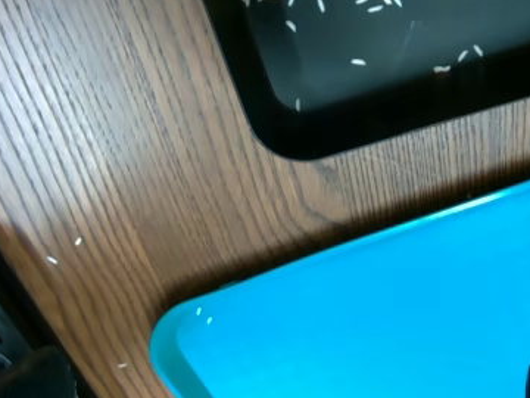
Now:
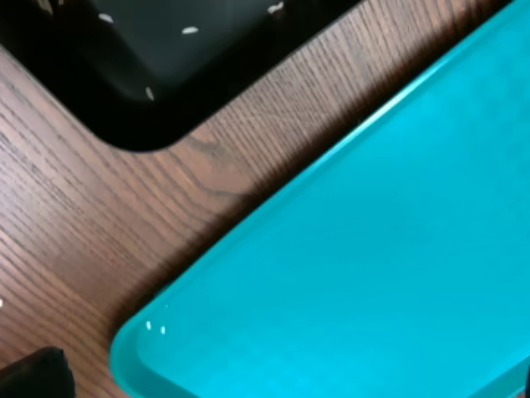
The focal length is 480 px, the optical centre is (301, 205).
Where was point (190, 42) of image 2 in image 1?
[353, 71]
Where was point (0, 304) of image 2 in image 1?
[77, 242]
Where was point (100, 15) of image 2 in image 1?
[287, 22]
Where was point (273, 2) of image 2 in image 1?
[441, 63]
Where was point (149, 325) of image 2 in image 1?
[199, 311]
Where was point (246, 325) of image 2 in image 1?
[285, 343]
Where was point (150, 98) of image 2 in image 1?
[297, 108]
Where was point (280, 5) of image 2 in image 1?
[447, 68]
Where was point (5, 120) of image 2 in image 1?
[161, 82]
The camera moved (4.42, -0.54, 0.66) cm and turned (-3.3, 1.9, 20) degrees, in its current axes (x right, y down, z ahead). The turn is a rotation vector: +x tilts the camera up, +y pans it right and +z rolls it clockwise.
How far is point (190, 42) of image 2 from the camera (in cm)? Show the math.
Same point in image 1: (353, 71)
Lens distortion: small
Corrected for the turn = (353, 71) rotated by (3.3, -1.9, -20) degrees = (284, 34)
Shift in x = 284 - 190 = 94 px
Pixels from centre = 284 - 301 = -17 px
Depth = (focal length * move right - pixels from centre * move ahead) / shift = (480 * 4.42 - (-17) * 0.66) / 94 = (2121.6 - (-11.22)) / 94 = 2132.82 / 94 = 22.7 cm
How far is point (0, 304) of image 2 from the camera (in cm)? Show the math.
Same point in image 1: (77, 242)
Lens distortion: small
Corrected for the turn = (77, 242) rotated by (3.3, -1.9, -20) degrees = (81, 293)
Shift in x = 81 - 0 = 81 px
Pixels from centre = 81 - 301 = -220 px
Depth = (focal length * move right - pixels from centre * move ahead) / shift = (480 * 4.42 - (-220) * 0.66) / 81 = (2121.6 - (-145.2)) / 81 = 2266.8 / 81 = 28.0 cm
